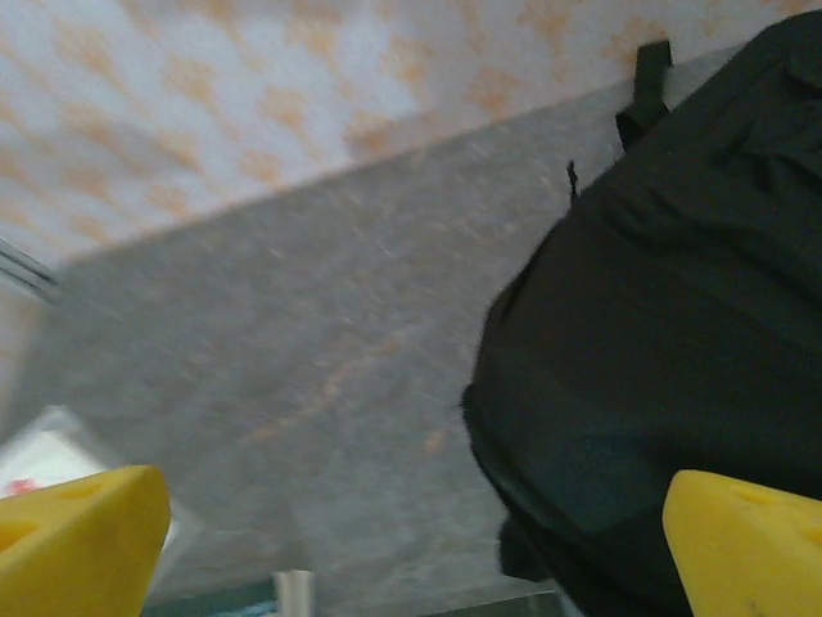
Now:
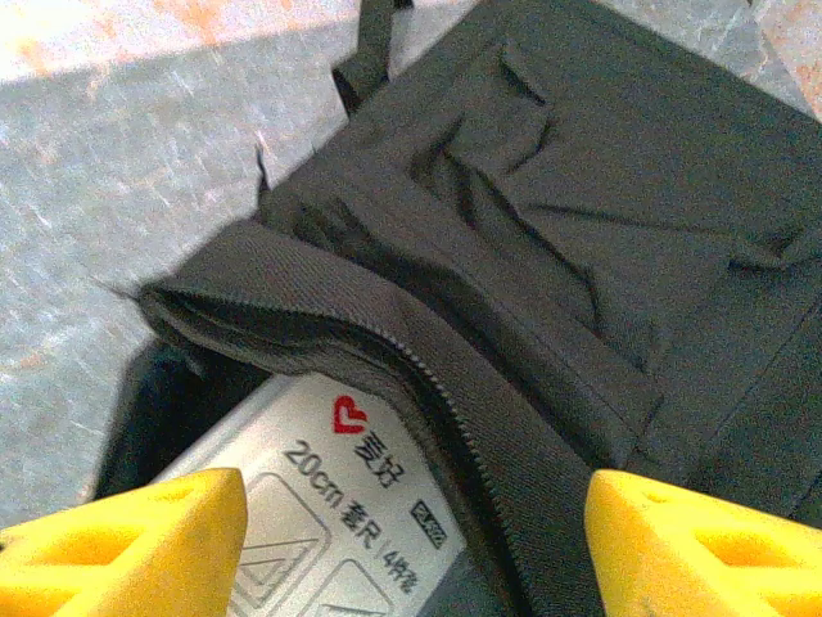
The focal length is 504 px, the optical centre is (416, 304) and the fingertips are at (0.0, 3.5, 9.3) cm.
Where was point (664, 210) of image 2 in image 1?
out of view
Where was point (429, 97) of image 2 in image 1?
[717, 113]
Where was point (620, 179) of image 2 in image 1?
out of view
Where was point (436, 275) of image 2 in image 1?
[742, 234]
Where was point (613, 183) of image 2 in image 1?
out of view
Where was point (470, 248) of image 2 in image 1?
[770, 209]
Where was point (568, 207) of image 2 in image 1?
out of view
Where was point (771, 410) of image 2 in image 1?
out of view
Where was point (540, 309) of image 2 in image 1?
out of view
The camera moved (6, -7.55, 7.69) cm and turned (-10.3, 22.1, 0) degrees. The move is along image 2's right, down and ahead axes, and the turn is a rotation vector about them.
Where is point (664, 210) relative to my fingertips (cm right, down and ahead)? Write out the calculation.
Match in image 1: out of view, so can't triangulate
Depth by eye ≈ 24.3 cm
Right of the camera ≈ 12.1 cm
Down from the camera ≈ -4.6 cm
Offset = (right, down, depth) - fingertips = (12.1, -4.6, 24.3) - (0.0, 3.5, 9.3) = (12.1, -8.1, 15.0) cm
Would the fingertips close on that exact spot? no
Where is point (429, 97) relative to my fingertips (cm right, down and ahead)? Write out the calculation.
Match in image 1: (717, 113)
Lens distortion: small
Without the rotation = (717, 113) rotated by (10.3, -22.1, 0) degrees = (507, 36)
Parallax in x = 507 - 429 = 78 px
Pixels from centre = 507 - 416 = 91 px
Depth = (focal length × move right - pixels from centre × move ahead) / parallax = (504 × 6 - 91 × 7.69) / 78 = (3024 - 699.79) / 78 = 2324.21 / 78 = 29.8 cm
Right of the camera = (x - centre x) × depth / focal length = (429 - 416) × 29.8 / 504 = 0.8 cm
Down from the camera = (y - centre y) × depth / focal length = (97 - 304) × 29.8 / 504 = -12.2 cm
Offset = (right, down, depth) - fingertips = (0.8, -12.2, 29.8) - (0.0, 3.5, 9.3) = (0.8, -15.7, 20.5) cm
Would the fingertips close on that exact spot? no
